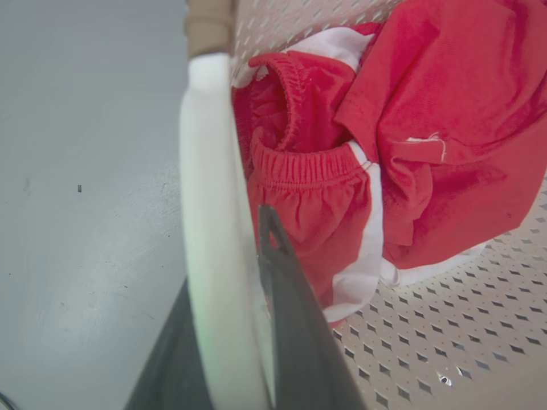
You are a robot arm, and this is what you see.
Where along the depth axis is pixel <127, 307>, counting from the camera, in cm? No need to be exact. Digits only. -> 42
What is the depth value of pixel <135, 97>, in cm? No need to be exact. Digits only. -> 40
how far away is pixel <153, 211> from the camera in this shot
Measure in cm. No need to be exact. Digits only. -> 41
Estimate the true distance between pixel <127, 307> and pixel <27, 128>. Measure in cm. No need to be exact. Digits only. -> 31
